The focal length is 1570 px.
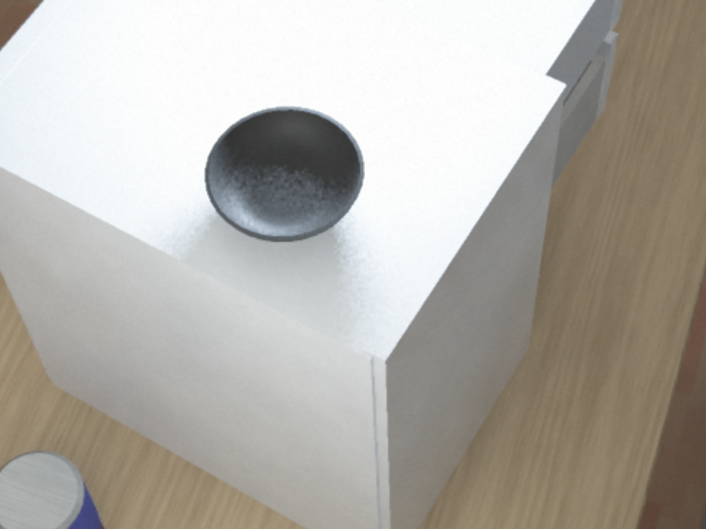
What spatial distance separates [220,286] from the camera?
0.96 meters

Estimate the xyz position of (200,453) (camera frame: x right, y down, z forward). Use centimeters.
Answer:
(-12.3, 15.3, 126.3)

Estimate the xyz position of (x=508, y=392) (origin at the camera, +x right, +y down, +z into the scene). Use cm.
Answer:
(13.0, 10.7, 132.2)

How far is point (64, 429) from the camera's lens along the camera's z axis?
1317 millimetres

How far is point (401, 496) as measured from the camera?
1.15 m

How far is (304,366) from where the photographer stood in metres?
0.99

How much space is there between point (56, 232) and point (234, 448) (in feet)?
0.83

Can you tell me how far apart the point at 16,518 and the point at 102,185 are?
0.31 metres

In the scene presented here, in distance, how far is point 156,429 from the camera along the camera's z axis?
127.5 cm

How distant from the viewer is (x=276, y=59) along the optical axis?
3.407 feet

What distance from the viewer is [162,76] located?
103.4 centimetres

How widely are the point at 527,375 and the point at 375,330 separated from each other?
1.378 feet

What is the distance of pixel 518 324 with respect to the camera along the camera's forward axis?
49.26 inches

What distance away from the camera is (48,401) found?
1.33m

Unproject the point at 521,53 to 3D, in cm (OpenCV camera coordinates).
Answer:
(12.5, -15.8, 117.9)
